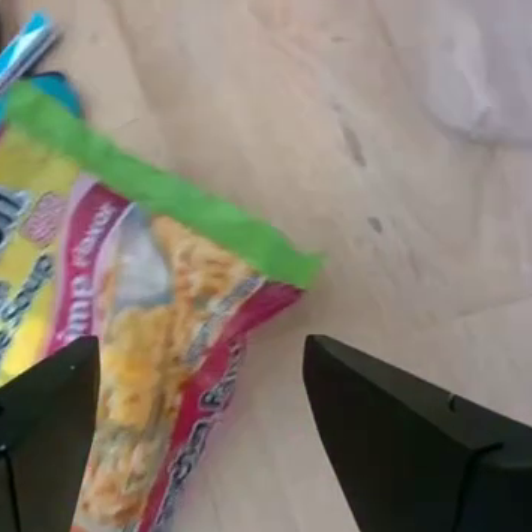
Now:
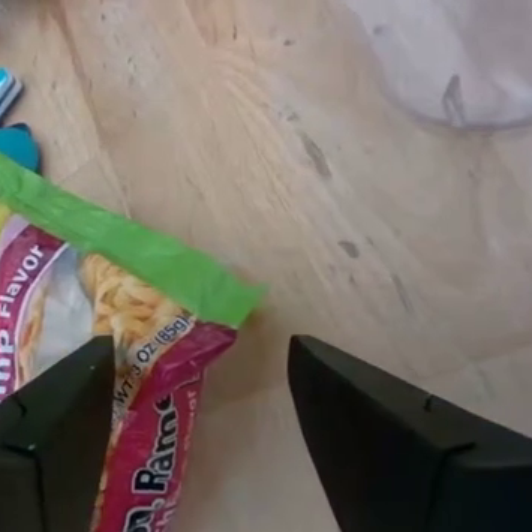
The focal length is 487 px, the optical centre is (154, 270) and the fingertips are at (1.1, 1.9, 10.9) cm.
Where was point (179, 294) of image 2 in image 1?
[248, 256]
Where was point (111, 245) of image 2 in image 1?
[178, 208]
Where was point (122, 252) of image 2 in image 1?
[189, 215]
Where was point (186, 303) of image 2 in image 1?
[256, 265]
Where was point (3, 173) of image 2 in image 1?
[71, 132]
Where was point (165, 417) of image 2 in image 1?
[233, 352]
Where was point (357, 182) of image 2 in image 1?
[386, 171]
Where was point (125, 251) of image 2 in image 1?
[192, 214]
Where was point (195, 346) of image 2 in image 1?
[266, 301]
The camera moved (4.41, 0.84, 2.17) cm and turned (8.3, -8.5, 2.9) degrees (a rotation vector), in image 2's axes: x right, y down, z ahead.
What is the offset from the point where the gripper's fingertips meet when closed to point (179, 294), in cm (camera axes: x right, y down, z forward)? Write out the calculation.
In image 1: (248, 256)
Lens distortion: small
With the camera's turn undone = (248, 256) rotated by (-8.3, 8.5, -2.9) degrees = (328, 321)
Disparity in x = 328 - 179 = 149 px
Pixels from centre = 328 - 154 = 174 px
Depth = (focal length * move right - pixels from centre * move ahead) / disparity = (487 * 4.41 - 174 * 2.17) / 149 = (2147.67 - 377.58) / 149 = 1770.09 / 149 = 11.9 cm
Right of the camera = (x - centre x) * depth / focal length = (179 - 154) * 11.9 / 487 = 0.6 cm
Down from the camera = (y - centre y) * depth / focal length = (294 - 270) * 11.9 / 487 = 0.6 cm
From the fingertips = (right, down, depth) - fingertips = (0.6, 0.6, 11.9) - (1.1, 1.9, 10.9) = (-0.5, -1.3, 1.0) cm
Is that point where the fingertips would close? maybe
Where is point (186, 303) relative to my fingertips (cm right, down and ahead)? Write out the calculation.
In image 1: (256, 265)
Lens distortion: small
With the camera's turn undone = (256, 265) rotated by (-8.3, 8.5, -2.9) degrees = (337, 330)
Disparity in x = 337 - 186 = 151 px
Pixels from centre = 337 - 154 = 183 px
Depth = (focal length * move right - pixels from centre * move ahead) / disparity = (487 * 4.41 - 183 * 2.17) / 151 = (2147.67 - 397.11) / 151 = 1750.56 / 151 = 11.6 cm
Right of the camera = (x - centre x) * depth / focal length = (186 - 154) * 11.6 / 487 = 0.8 cm
Down from the camera = (y - centre y) * depth / focal length = (303 - 270) * 11.6 / 487 = 0.8 cm
From the fingertips = (right, down, depth) - fingertips = (0.8, 0.8, 11.6) - (1.1, 1.9, 10.9) = (-0.3, -1.1, 0.7) cm
Is that point where the fingertips would close? maybe
